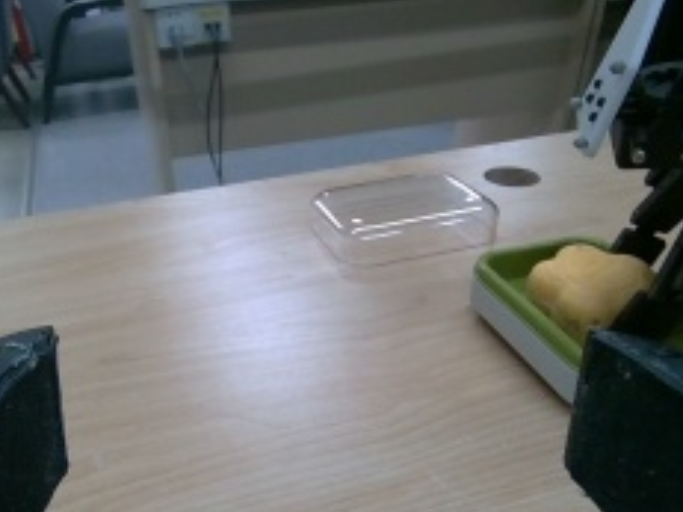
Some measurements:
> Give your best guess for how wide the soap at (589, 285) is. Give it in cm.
4.9 centimeters
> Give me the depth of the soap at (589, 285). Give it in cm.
33.3 centimeters
